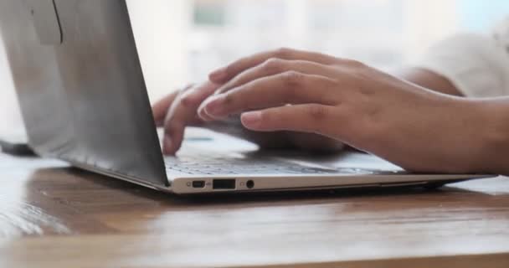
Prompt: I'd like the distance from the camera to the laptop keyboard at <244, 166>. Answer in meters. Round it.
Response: 0.71m

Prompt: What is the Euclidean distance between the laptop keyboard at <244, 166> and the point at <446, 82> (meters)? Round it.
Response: 0.34m

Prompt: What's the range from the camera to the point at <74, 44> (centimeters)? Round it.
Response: 67cm

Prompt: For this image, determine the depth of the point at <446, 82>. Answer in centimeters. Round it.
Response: 100cm

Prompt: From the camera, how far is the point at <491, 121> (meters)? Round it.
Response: 0.69m

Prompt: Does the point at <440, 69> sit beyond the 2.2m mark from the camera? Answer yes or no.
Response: No

